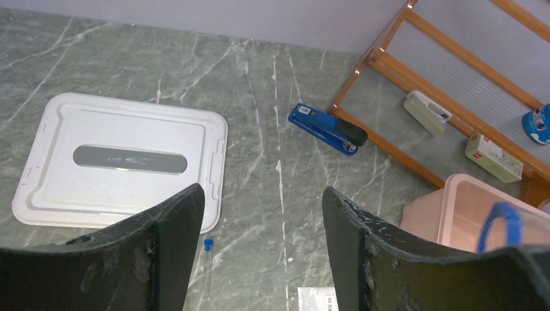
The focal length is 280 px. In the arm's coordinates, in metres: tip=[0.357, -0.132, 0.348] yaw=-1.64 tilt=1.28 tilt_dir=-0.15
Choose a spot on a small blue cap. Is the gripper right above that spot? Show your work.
Small blue cap: pixel (209, 241)
Spot straight below the gripper: (218, 242)
Error right in the picture ~ -0.016 m
Error up in the picture ~ 0.001 m
Picture right, in the arm's axes = (cos(yaw), sin(yaw)) = (cos(-1.64), sin(-1.64)) = (-0.069, -0.998)
Picture up, in the arm's axes = (-sin(yaw), cos(yaw)) = (0.998, -0.069)
Move = error right * picture right + error up * picture up = -0.016 * (-0.069, -0.998) + 0.001 * (0.998, -0.069) = (0.002, 0.016) m
New position = tip + move = (0.357, -0.132) + (0.002, 0.016) = (0.359, -0.116) m
Length of the move = sqrt(0.002**2 + 0.016**2) = 0.016 m
Lined up (within 0.02 m)? 0.016 < 0.02, so yes
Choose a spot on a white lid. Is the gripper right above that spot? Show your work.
White lid: pixel (146, 148)
Spot straight below the gripper: (218, 242)
Error right in the picture ~ -0.131 m
Error up in the picture ~ 0.142 m
Picture right, in the arm's axes = (cos(yaw), sin(yaw)) = (cos(-1.64), sin(-1.64)) = (-0.069, -0.998)
Picture up, in the arm's axes = (-sin(yaw), cos(yaw)) = (0.998, -0.069)
Move = error right * picture right + error up * picture up = -0.131 * (-0.069, -0.998) + 0.142 * (0.998, -0.069) = (0.151, 0.121) m
New position = tip + move = (0.357, -0.132) + (0.151, 0.121) = (0.508, -0.011) m
Length of the move = sqrt(0.151**2 + 0.121**2) = 0.193 m
Lined up (within 0.02 m)? 0.193 >= 0.02, so no
